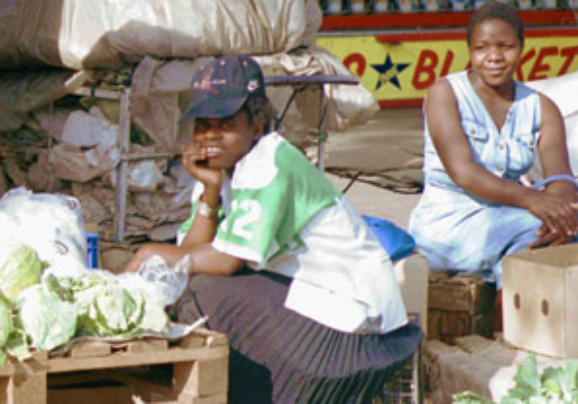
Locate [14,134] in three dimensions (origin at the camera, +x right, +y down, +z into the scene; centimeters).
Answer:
(-125, -30, 795)

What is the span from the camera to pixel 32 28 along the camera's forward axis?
7.82m

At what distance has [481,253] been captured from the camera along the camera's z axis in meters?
6.44

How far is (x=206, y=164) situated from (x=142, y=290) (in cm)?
54

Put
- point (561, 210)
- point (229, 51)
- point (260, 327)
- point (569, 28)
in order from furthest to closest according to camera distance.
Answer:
point (569, 28), point (229, 51), point (561, 210), point (260, 327)

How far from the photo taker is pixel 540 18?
13.9m

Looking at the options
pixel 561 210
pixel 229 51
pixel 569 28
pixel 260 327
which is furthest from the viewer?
pixel 569 28

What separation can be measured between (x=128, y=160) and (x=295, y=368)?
8.75ft

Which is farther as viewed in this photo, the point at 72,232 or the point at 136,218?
the point at 136,218

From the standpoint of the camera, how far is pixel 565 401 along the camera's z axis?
4970 mm

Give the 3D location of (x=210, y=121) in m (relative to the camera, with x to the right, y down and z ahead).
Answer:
(-0.24, -0.25, 5.42)

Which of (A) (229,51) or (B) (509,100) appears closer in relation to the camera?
(B) (509,100)

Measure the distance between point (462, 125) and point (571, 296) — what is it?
0.97 m

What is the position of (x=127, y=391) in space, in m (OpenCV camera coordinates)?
(-0.50, 0.58, 5.34)

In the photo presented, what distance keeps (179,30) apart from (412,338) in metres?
2.59

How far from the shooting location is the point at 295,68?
25.8 ft

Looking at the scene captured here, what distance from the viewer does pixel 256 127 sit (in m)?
5.46

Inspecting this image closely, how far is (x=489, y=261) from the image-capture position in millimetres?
6455

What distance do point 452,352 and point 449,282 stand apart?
1.14ft

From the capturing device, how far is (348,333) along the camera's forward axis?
17.5 ft

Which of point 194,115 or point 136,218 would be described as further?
point 136,218

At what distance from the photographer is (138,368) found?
17.8 feet

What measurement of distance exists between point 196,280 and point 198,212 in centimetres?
25
